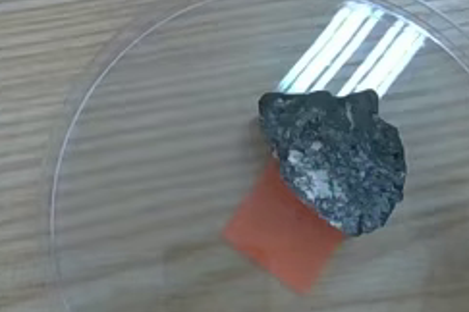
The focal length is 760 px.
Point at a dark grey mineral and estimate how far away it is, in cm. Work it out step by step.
Pixel: (338, 155)
Opposite edges: (314, 93), (371, 230)
Span in pixels = sqrt((371 - 314)^2 + (230 - 93)^2) = 148 px
Real span ≈ 2.7 cm
Distance = focal length * real span / span in pixels = 760 * 2.7 / 148 = 13.9 cm
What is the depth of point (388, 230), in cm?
14.4
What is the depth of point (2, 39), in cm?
15.3
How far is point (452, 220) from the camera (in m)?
0.144
